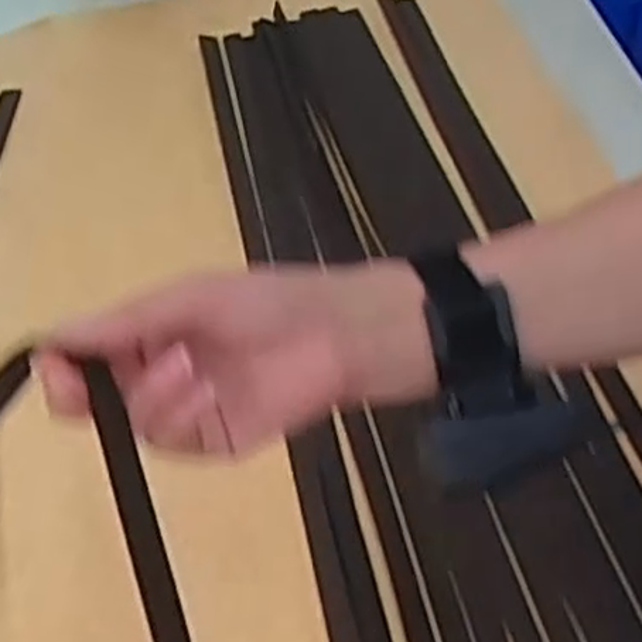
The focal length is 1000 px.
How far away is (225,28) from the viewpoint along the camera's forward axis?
80.5 cm

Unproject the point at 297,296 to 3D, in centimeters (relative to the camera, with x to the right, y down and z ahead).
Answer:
(-0.9, -1.0, 41.4)

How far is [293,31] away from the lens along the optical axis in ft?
2.639

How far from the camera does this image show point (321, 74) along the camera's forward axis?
2.686 feet

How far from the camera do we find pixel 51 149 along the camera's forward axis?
774mm

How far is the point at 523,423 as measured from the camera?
0.426 meters

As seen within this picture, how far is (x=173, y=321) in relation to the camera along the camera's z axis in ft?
1.329

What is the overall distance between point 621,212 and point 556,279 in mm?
43

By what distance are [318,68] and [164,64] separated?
12.3cm

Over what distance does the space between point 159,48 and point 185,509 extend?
15.45 inches

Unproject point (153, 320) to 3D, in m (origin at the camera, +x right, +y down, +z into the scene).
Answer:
(-0.066, -0.001, 0.404)

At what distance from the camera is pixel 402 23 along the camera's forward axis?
0.788m

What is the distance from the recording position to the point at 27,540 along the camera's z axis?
57.1cm

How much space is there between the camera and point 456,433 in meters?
0.425

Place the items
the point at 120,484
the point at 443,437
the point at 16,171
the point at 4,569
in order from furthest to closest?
the point at 16,171 > the point at 4,569 > the point at 443,437 > the point at 120,484

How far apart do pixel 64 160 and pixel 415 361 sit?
0.441m

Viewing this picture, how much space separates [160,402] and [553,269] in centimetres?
16.7

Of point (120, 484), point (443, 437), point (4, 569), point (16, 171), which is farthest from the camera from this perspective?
point (16, 171)

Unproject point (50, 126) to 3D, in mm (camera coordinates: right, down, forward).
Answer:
(-206, -149, 781)

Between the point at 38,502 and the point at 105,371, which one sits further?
the point at 38,502

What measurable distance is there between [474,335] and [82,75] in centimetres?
50.2

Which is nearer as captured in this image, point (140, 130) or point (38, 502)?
point (38, 502)

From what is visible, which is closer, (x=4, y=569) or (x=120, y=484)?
(x=120, y=484)
